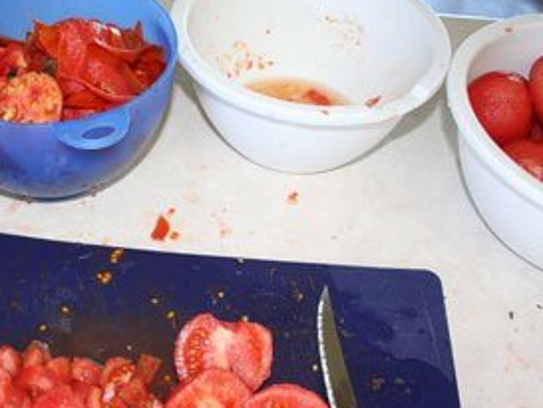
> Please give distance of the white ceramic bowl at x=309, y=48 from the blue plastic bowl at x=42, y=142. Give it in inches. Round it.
It comes to 13 in.
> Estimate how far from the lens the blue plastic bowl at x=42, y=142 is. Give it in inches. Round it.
That's 32 in.
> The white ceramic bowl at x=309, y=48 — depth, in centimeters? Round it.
The depth is 102 cm.
